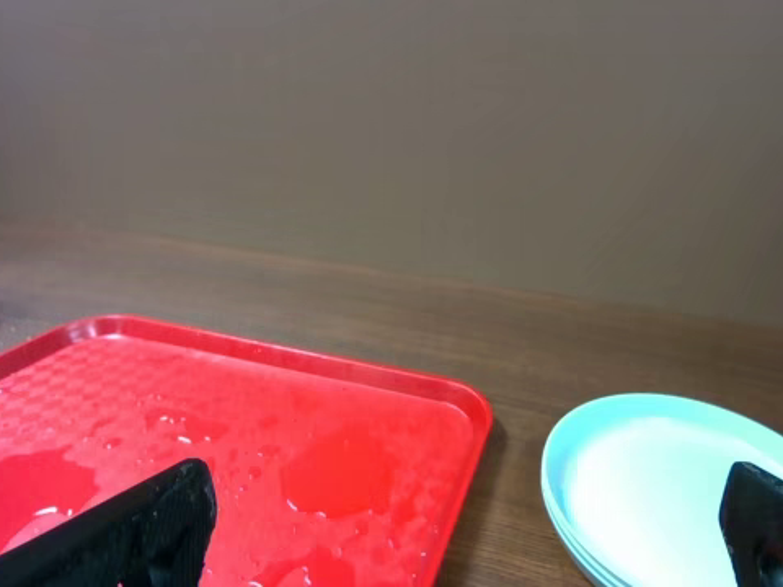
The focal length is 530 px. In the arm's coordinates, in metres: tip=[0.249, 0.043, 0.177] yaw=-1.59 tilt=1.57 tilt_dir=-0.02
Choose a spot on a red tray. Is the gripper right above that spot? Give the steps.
Red tray: pixel (336, 441)
Spot straight below the gripper: below the picture
Offset right in the picture ≈ -0.084 m
Offset up in the picture ≈ 0.224 m
Picture right, in the arm's axes = (cos(yaw), sin(yaw)) = (cos(-1.59), sin(-1.59)) = (-0.019, -1.000)
Picture up, in the arm's axes = (-sin(yaw), cos(yaw)) = (1.000, -0.019)
Move = offset right · picture right + offset up · picture up = -0.084 · (-0.019, -1.000) + 0.224 · (1.000, -0.019) = (0.226, 0.080) m
Goal = tip + move = (0.249, 0.043) + (0.226, 0.080) = (0.475, 0.123) m
Distance to move = √(0.226² + 0.080²) = 0.240 m
Lined up (within 0.02 m)? 0.240 ≥ 0.02, so no
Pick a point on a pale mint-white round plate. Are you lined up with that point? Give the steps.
Pale mint-white round plate: pixel (645, 449)
Spot straight below the gripper: below the picture
Offset right in the picture ≈ 0.131 m
Offset up in the picture ≈ 0.216 m
Picture right, in the arm's axes = (cos(yaw), sin(yaw)) = (cos(-1.59), sin(-1.59)) = (-0.019, -1.000)
Picture up, in the arm's axes = (-sin(yaw), cos(yaw)) = (1.000, -0.019)
Move = offset right · picture right + offset up · picture up = 0.131 · (-0.019, -1.000) + 0.216 · (1.000, -0.019) = (0.214, -0.135) m
Goal = tip + move = (0.249, 0.043) + (0.214, -0.135) = (0.463, -0.092) m
Distance to move = √(0.214² + (-0.135)²) = 0.253 m
Lined up (within 0.02 m)? 0.253 ≥ 0.02, so no
